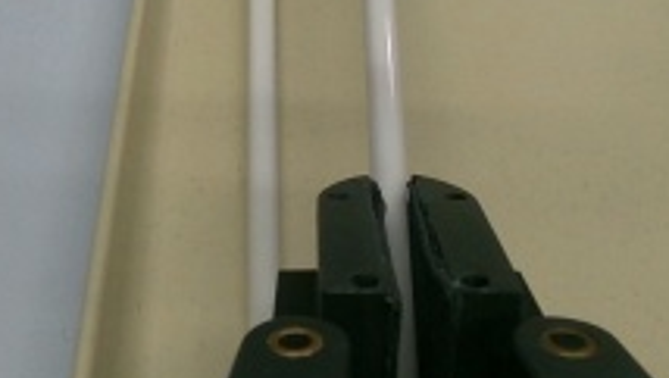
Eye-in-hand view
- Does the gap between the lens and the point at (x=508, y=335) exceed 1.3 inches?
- Yes.
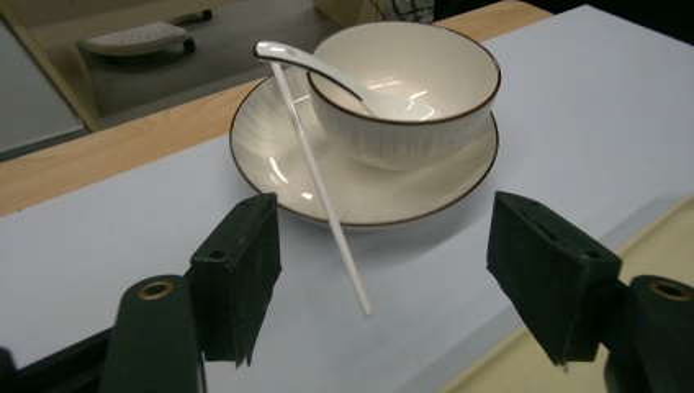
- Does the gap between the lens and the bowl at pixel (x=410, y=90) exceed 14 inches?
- No.
